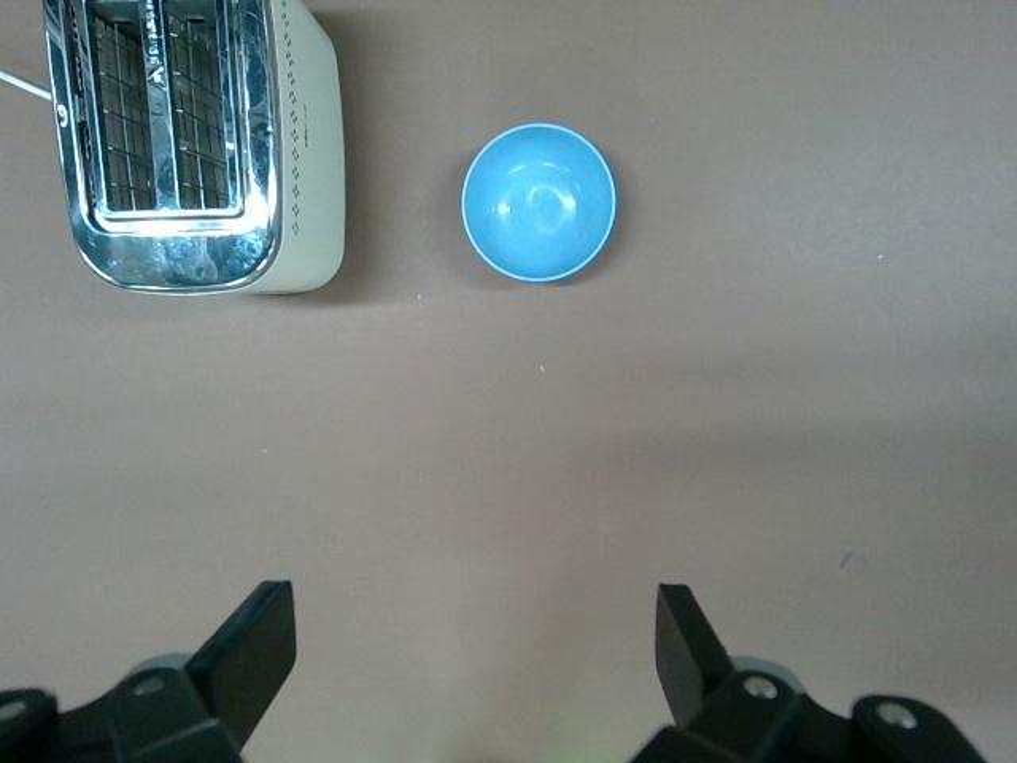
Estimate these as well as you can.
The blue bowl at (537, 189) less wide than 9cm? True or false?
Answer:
False.
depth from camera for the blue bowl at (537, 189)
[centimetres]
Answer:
56.9cm.
